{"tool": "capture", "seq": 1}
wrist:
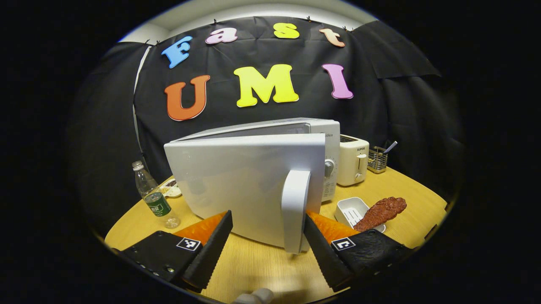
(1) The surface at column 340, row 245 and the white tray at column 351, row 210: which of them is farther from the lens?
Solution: white tray at column 351, row 210
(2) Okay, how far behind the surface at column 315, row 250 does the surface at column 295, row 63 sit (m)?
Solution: 0.543
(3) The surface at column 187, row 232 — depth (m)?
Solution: 0.082
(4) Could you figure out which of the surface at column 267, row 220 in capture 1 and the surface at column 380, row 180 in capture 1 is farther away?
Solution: surface at column 380, row 180 in capture 1
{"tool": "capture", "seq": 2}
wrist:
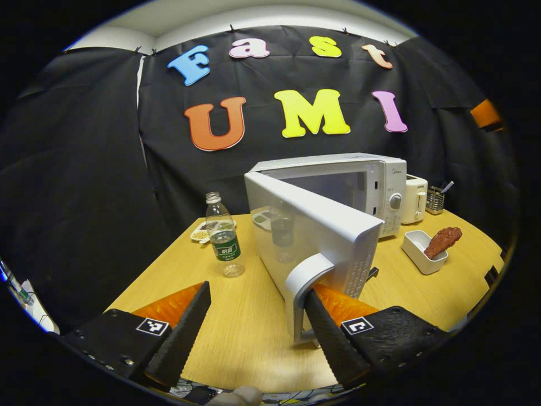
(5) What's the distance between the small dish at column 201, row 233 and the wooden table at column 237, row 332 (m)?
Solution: 0.439
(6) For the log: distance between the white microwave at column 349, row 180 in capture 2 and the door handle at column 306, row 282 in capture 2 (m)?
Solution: 0.449
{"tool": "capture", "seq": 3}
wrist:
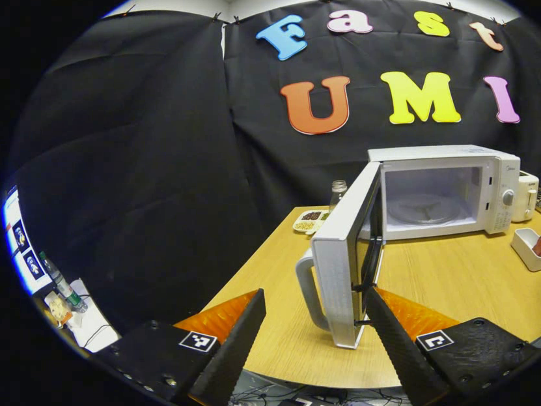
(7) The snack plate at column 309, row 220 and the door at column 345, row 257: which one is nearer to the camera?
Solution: door
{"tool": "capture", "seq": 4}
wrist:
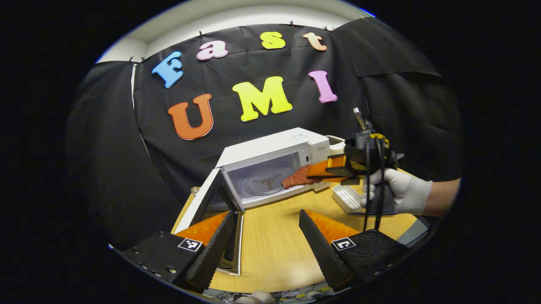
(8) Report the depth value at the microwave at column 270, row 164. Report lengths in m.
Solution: 0.672
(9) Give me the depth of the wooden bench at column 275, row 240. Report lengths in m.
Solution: 0.332
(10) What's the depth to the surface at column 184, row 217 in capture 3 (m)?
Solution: 0.761
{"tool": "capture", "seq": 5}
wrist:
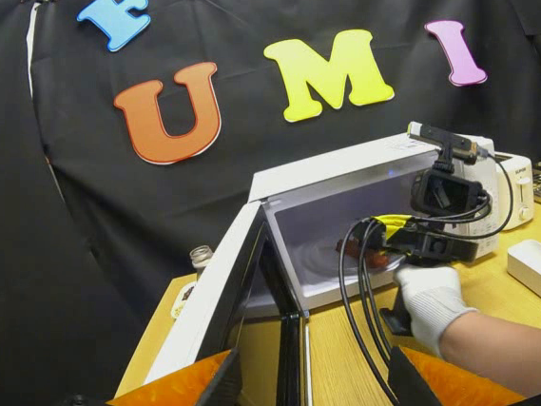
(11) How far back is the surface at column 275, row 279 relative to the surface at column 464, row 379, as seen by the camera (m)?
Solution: 0.326
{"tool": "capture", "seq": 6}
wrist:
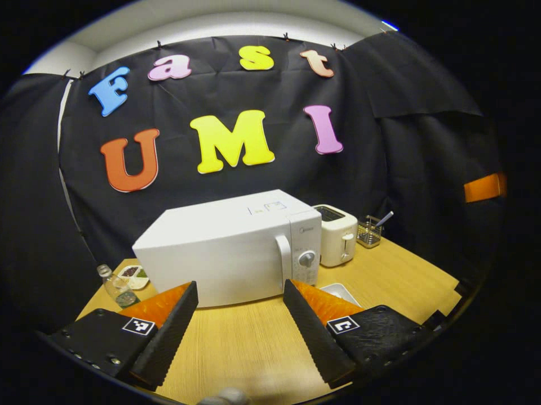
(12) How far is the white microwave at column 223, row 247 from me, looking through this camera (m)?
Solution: 0.312
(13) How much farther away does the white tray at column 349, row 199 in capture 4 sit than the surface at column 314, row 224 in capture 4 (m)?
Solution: 0.298
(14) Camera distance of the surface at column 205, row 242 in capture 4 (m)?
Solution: 0.076
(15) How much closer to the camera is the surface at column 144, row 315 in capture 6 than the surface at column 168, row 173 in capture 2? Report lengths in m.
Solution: 0.697
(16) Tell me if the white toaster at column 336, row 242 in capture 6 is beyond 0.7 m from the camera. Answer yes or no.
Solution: No.
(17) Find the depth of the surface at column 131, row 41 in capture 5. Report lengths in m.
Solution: 0.729
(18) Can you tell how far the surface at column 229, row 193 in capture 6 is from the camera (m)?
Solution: 0.755
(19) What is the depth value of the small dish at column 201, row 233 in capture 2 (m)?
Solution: 0.594
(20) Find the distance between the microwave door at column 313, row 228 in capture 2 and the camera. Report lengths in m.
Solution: 0.139
